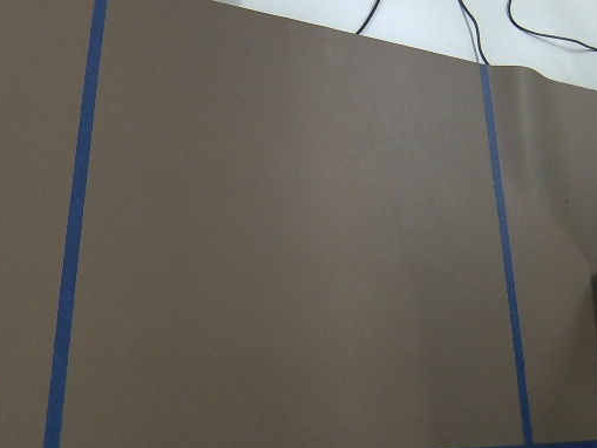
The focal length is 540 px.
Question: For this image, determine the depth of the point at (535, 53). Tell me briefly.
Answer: The point at (535, 53) lies at roughly 81.6 cm from the camera.

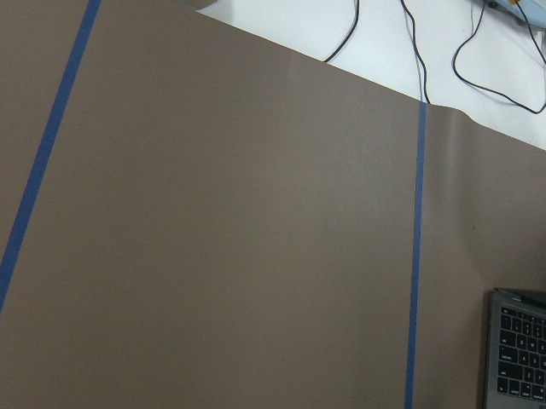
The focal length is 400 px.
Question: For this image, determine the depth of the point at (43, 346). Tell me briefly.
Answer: The point at (43, 346) lies at roughly 31.5 cm from the camera.

